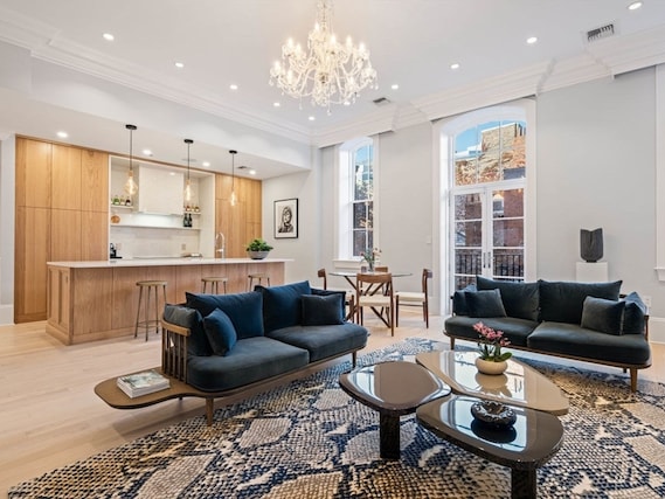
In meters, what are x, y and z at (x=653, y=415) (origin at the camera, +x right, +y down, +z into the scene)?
(2.26, 1.17, 2.55)

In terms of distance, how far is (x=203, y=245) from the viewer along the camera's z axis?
846cm

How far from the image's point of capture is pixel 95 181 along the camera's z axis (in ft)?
21.3

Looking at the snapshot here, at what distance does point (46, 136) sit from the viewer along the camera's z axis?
18.7 ft

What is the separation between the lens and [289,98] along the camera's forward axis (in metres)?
6.34

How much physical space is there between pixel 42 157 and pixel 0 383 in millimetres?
4191

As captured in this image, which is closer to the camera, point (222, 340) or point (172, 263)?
point (222, 340)

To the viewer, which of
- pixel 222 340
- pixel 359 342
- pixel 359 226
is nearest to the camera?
pixel 222 340

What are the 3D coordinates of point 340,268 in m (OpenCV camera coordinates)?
(0.18, 0.41, 7.91)

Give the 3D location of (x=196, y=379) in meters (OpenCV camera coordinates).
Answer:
(-0.91, 0.88, 2.47)

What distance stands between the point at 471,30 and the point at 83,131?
5.59 m

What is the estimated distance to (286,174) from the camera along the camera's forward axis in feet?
28.4

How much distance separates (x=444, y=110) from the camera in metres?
6.19

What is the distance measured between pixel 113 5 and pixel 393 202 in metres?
4.95

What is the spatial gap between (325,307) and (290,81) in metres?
2.42

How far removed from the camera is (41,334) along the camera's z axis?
498 centimetres

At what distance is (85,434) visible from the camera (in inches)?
93.3

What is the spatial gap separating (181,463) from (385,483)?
1110mm

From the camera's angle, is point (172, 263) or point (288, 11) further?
point (172, 263)

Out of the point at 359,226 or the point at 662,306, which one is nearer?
the point at 662,306

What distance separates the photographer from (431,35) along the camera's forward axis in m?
4.45

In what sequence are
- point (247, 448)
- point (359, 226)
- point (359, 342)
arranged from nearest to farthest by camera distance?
1. point (247, 448)
2. point (359, 342)
3. point (359, 226)

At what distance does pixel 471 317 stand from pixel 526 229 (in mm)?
2305
